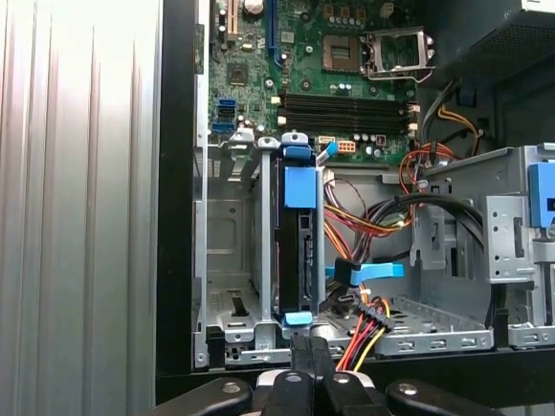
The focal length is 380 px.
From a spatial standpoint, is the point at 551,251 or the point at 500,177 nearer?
the point at 551,251

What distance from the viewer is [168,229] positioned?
0.213m

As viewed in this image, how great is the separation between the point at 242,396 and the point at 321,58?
37.2 centimetres

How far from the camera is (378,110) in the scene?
405 mm

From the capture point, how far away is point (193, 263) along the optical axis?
0.216 metres

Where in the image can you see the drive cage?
(245, 258)

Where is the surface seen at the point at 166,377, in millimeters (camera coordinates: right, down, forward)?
(-61, 92, 206)

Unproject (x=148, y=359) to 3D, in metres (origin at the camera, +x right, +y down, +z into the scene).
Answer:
(-0.126, 0.148, 0.372)

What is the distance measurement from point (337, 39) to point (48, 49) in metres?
0.296

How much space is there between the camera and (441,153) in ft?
1.230

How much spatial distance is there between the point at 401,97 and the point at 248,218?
215 millimetres

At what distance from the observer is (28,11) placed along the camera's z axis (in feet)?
1.231

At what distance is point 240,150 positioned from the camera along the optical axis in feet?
0.852

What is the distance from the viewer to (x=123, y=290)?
1.221ft

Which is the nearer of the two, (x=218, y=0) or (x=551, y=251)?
(x=551, y=251)

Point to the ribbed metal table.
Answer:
(73, 162)

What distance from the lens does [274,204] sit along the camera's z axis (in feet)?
0.815

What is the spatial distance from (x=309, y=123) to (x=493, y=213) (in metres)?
0.198

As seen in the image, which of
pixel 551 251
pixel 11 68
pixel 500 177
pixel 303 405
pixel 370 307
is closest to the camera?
pixel 303 405
